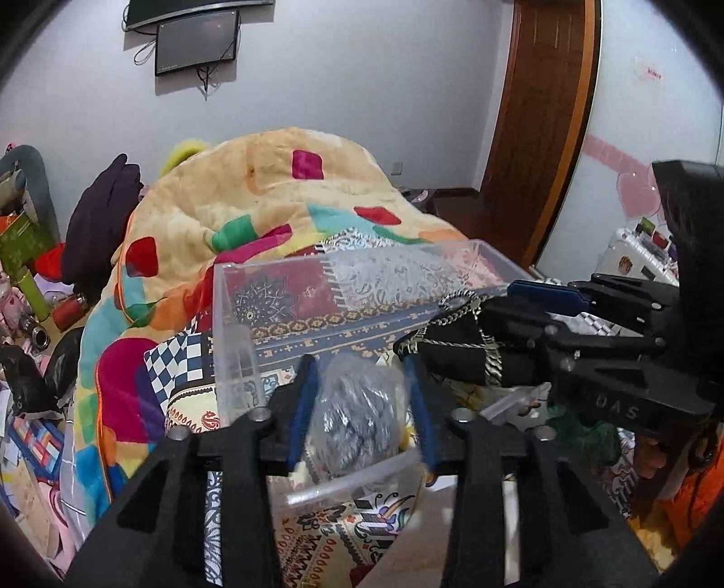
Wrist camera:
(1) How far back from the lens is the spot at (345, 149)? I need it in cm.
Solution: about 74.1 centimeters
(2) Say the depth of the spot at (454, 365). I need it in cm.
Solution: about 14.7 centimeters
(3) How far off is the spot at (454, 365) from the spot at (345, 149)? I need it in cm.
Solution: about 75.8 centimeters
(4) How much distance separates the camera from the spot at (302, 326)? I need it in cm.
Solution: about 25.0 centimeters
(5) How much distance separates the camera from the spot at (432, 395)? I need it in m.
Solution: about 0.090 meters
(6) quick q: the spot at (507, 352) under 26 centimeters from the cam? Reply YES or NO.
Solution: YES
